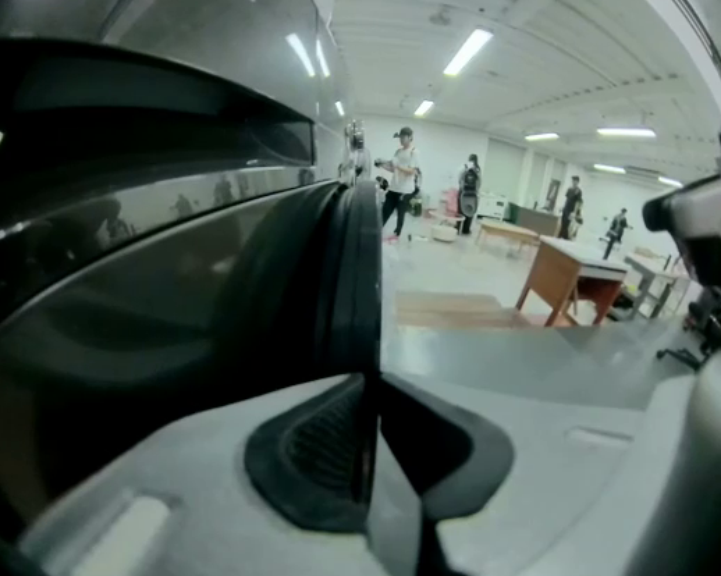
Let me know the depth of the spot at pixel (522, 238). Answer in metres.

2.567 m

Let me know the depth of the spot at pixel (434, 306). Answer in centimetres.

144.1 cm

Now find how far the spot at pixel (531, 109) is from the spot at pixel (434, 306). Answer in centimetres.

452.5 cm

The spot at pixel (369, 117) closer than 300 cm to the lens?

no

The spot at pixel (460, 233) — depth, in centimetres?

367.1 cm

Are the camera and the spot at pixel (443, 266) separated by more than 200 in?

no

